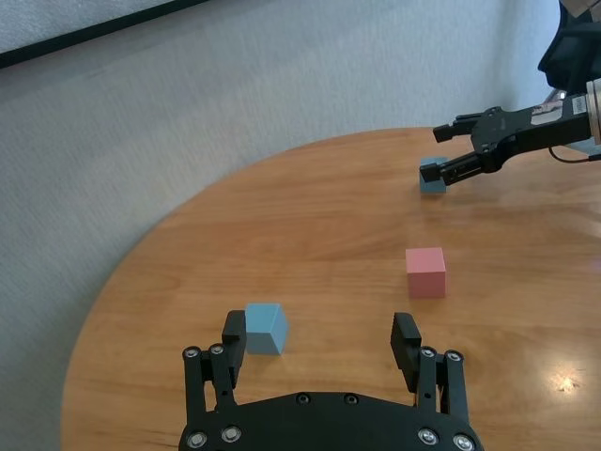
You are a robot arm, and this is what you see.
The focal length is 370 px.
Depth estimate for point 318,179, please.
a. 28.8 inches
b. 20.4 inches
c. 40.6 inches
b.
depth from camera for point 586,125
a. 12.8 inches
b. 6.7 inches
a.
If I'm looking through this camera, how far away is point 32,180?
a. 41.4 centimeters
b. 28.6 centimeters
a.
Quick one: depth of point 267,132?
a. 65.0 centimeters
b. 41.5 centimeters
a.
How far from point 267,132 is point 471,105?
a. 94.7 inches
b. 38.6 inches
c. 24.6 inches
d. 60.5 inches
b.
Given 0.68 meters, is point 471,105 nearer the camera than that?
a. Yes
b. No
b.
